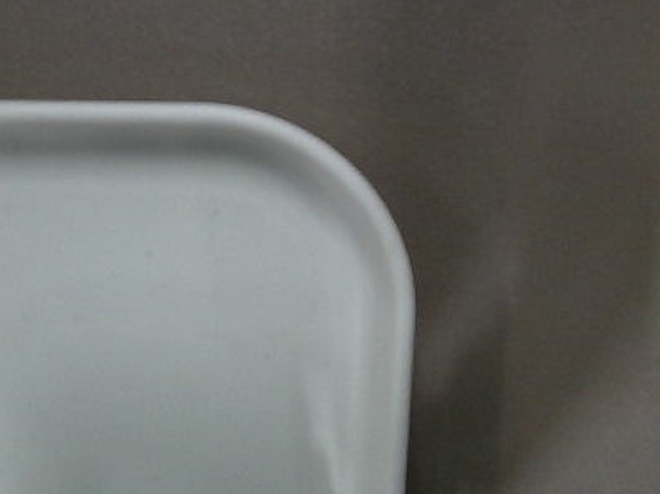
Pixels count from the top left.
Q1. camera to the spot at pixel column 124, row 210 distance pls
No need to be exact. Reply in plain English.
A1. The spot at pixel column 124, row 210 has a depth from the camera of 13 cm.

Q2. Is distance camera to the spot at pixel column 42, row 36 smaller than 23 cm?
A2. Yes.

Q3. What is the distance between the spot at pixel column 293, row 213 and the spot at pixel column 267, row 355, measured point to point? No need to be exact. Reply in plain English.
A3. Taking depth into account, the spot at pixel column 293, row 213 and the spot at pixel column 267, row 355 are 3 cm apart.

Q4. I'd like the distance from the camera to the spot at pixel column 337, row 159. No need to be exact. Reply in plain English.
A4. Relative to the camera, the spot at pixel column 337, row 159 sits at a depth of 13 cm.

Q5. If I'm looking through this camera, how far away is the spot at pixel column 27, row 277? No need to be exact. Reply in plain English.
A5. The spot at pixel column 27, row 277 has a depth from the camera of 13 cm.

